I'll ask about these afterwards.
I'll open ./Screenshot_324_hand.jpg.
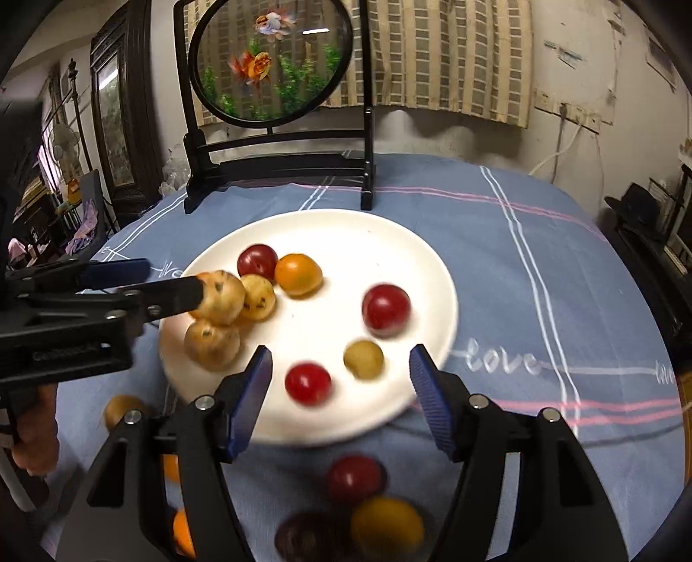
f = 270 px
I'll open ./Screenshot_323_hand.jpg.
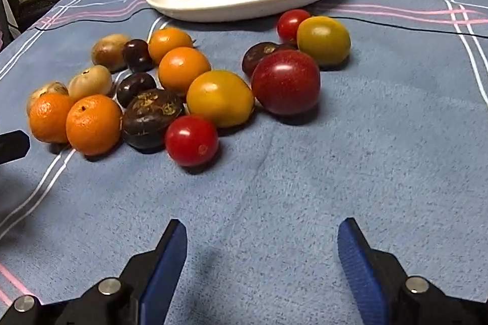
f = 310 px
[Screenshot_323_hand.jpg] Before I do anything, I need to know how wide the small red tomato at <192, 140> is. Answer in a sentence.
The real width of the small red tomato at <192, 140> is roughly 1.1 inches.

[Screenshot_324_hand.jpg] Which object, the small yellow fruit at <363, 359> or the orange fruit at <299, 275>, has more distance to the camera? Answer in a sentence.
Of the small yellow fruit at <363, 359> and the orange fruit at <299, 275>, the one sitting further away is the orange fruit.

